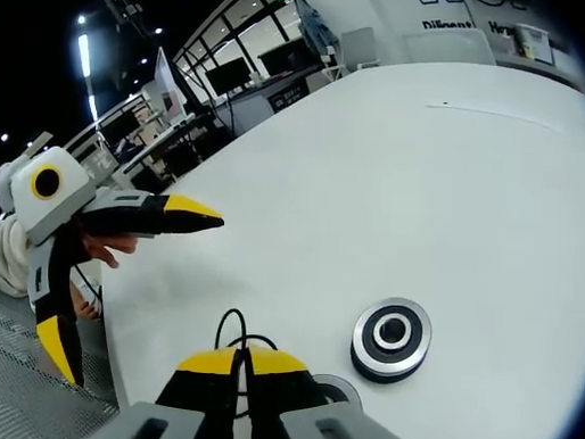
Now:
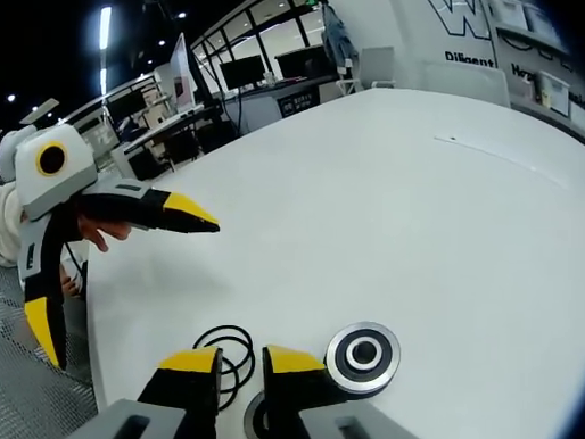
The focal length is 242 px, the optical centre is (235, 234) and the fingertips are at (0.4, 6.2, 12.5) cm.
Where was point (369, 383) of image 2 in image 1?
[401, 364]
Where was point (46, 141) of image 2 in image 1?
[38, 166]
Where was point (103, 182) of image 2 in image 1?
[101, 197]
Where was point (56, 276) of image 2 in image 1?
[66, 296]
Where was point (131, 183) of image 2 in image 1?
[130, 194]
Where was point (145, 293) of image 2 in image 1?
[161, 305]
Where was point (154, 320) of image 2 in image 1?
[173, 328]
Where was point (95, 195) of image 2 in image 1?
[95, 211]
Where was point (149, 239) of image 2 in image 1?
[159, 249]
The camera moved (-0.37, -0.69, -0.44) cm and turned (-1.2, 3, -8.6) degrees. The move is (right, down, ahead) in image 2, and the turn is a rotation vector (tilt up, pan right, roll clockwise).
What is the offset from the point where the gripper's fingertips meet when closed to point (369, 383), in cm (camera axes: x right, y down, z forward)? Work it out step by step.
In image 1: (401, 364)
Lens distortion: too large to triangulate
Depth ≈ 8.7 cm
Right of the camera ≈ 6.4 cm
Down from the camera ≈ 7.2 cm
Offset = (right, down, depth) - fingertips = (6.4, 7.2, 8.7) - (0.4, 6.2, 12.5) = (6.0, 1.0, -3.8) cm
Would the fingertips close on that exact spot? no
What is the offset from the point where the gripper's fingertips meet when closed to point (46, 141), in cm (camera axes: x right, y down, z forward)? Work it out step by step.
In image 1: (38, 166)
Lens distortion: too large to triangulate
Depth ≈ 13.8 cm
Right of the camera ≈ -15.2 cm
Down from the camera ≈ -7.4 cm
Offset = (right, down, depth) - fingertips = (-15.2, -7.4, 13.8) - (0.4, 6.2, 12.5) = (-15.6, -13.6, 1.3) cm
Would the fingertips close on that exact spot? no
